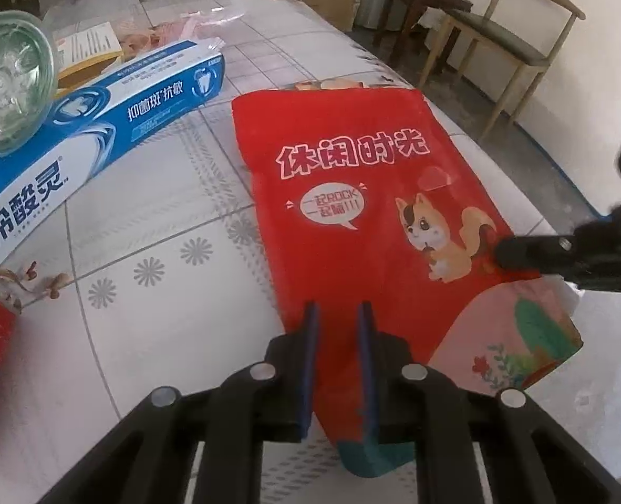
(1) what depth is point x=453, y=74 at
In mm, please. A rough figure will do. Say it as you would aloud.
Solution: One thousand four hundred two millimetres.
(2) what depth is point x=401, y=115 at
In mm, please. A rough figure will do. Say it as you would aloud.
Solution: One hundred ninety-two millimetres.
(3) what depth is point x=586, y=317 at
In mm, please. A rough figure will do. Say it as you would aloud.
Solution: One hundred fifty-seven millimetres.
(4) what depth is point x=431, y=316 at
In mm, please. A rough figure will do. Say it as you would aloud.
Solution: One hundred thirty-five millimetres.
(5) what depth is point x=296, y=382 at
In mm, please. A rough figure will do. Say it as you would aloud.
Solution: Seventy-eight millimetres.
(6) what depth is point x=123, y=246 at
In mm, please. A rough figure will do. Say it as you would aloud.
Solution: One hundred thirty-one millimetres.
